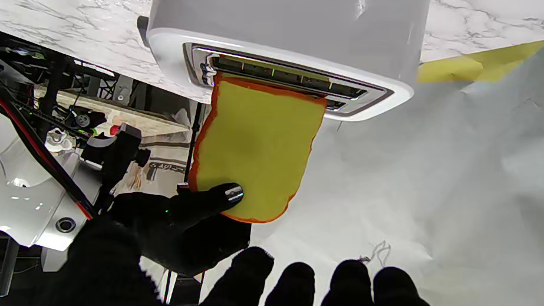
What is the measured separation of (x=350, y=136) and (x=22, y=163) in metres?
0.776

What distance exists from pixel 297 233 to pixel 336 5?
0.778 m

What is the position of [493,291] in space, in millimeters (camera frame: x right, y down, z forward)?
(433, 271, 632)

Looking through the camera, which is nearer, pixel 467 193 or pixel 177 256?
pixel 177 256

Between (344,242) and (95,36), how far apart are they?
0.774 metres

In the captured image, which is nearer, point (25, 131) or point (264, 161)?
point (25, 131)

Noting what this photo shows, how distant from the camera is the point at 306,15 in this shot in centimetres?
22.5

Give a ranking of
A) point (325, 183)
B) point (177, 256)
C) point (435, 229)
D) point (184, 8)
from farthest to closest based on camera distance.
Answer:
1. point (325, 183)
2. point (435, 229)
3. point (177, 256)
4. point (184, 8)

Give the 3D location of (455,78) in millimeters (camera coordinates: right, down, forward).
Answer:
(436, -177, 768)

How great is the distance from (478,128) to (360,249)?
0.405m

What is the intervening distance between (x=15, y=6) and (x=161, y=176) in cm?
136.0

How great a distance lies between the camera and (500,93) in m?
0.742

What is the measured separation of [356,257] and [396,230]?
0.417ft

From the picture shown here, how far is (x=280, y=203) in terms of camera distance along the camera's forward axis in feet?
1.023

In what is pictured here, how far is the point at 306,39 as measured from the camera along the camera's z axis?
8.89 inches

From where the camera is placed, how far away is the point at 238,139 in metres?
0.300

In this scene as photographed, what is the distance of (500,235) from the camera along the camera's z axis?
67.1 centimetres

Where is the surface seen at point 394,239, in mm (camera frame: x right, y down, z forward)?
(302, 215, 802)

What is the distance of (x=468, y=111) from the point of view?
0.760m

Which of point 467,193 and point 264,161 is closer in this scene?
point 264,161

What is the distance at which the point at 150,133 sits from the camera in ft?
6.621

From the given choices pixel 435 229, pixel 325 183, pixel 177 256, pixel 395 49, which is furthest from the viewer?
pixel 325 183

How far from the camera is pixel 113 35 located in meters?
0.660
